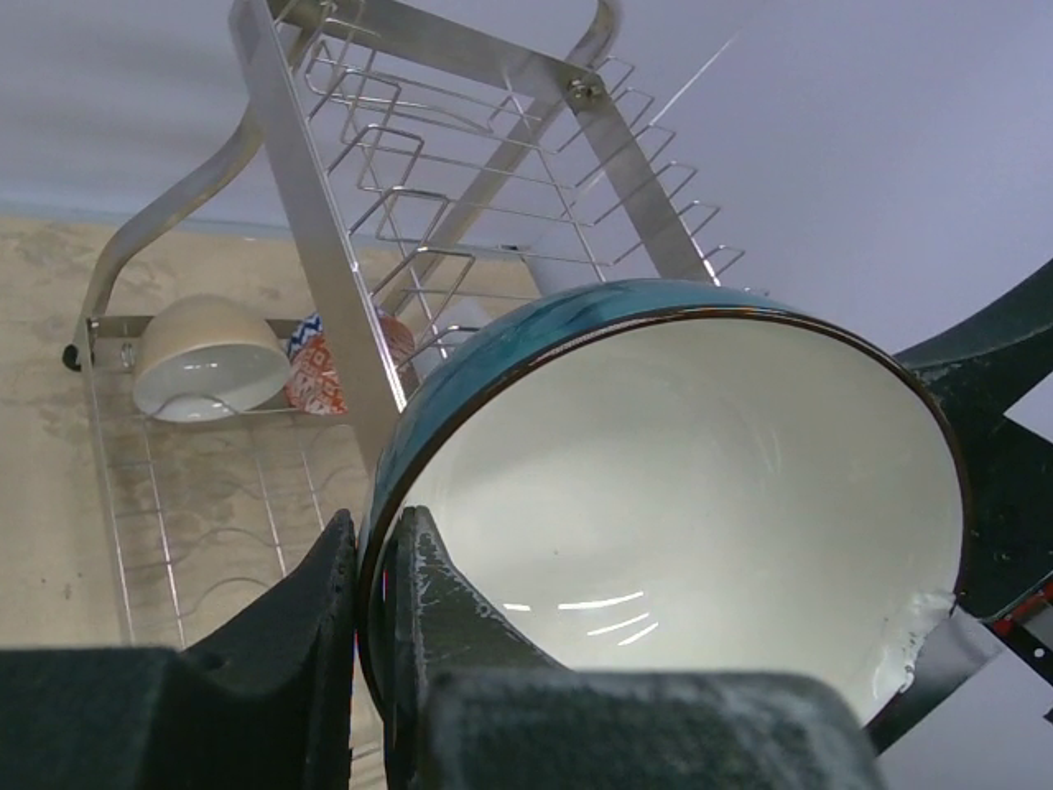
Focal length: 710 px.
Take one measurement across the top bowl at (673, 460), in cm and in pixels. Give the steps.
Physical size ≈ 10.9 cm
Edge pixels: (376, 479), (965, 511)
Apparent size = √((965 − 376)² + (511 − 479)²) = 590 px
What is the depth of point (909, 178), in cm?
64.9
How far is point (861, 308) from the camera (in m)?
0.688
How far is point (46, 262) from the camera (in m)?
0.600
